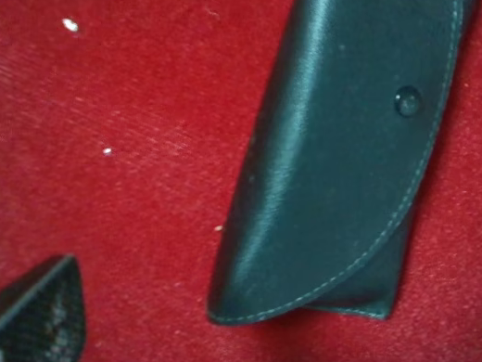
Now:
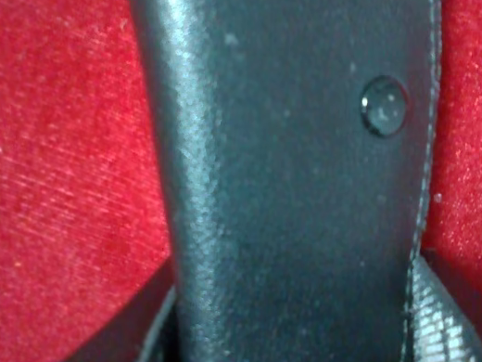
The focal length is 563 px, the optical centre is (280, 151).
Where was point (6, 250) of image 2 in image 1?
[112, 174]
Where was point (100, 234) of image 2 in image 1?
[171, 168]
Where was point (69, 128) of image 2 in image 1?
[160, 101]
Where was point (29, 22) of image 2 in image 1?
[146, 37]
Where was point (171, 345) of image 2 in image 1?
moved
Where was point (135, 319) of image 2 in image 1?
moved
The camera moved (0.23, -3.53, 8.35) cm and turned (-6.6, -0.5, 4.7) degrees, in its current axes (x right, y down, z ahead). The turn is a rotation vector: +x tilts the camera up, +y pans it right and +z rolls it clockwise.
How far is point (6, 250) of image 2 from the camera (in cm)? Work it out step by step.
In image 1: (112, 174)
Lens distortion: small
Without the rotation = (112, 174) rotated by (6.6, 0.5, -4.7) degrees = (117, 123)
Shift in y = 123 - 250 = -127 px
Pixels from centre = 123 - 151 = -28 px
Depth = (focal length * move down - pixels from centre * move ahead) / shift = (563 * (-3.53) - (-28) * 8.35) / (-127) = (-1987.39 - (-233.8)) / (-127) = -1753.59 / (-127) = 13.8 cm
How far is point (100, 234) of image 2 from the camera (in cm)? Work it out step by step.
In image 1: (171, 168)
Lens distortion: small
Without the rotation = (171, 168) rotated by (6.6, 0.5, -4.7) degrees = (175, 112)
Shift in y = 112 - 234 = -122 px
Pixels from centre = 112 - 151 = -39 px
Depth = (focal length * move down - pixels from centre * move ahead) / shift = (563 * (-3.53) - (-39) * 8.35) / (-122) = (-1987.39 - (-325.65)) / (-122) = -1661.74 / (-122) = 13.6 cm
